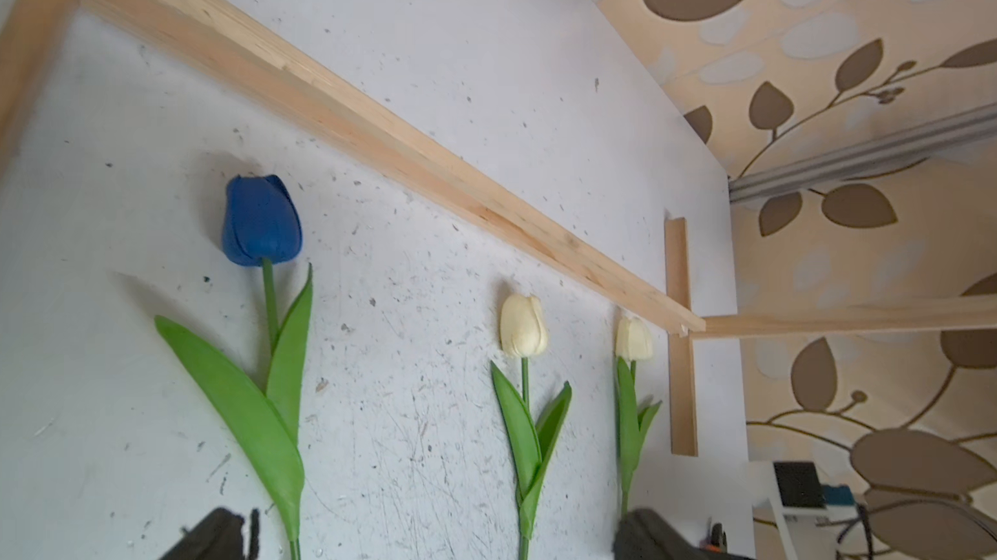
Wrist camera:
(1) Which of the tulip stem seen at column 270, row 290 or the green stem seen at column 524, row 540 sits with a smaller gap to the image's upper border? Format: JSON
Solution: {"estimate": "the tulip stem"}
(2) If the cream tulip seen at column 524, row 333 were pulled directly toward the tulip stem seen at column 270, row 290, would it move to the left or right in the image? Format: JSON
Solution: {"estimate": "left"}
(3) Judging by the camera image, is 'the gripper is not to the left of the cream tulip seen at column 524, row 333' true or false? Format: JSON
Solution: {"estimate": "false"}
(4) In a nearest-first ordering of the green stem seen at column 524, row 540 and the tulip stem seen at column 270, row 290 by distance from the camera, would placing the tulip stem seen at column 270, row 290 second be correct or wrong? Format: JSON
Solution: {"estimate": "wrong"}
(5) Would you agree or disagree with calling it a mistake to say the blue tulip seen at column 262, row 231 is left of the gripper from the camera's view? Format: JSON
Solution: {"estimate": "disagree"}
(6) After rotating the image 180 degrees, is the green stem seen at column 524, row 540 on the left or right of the tulip stem seen at column 270, row 290? Format: JSON
Solution: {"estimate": "left"}
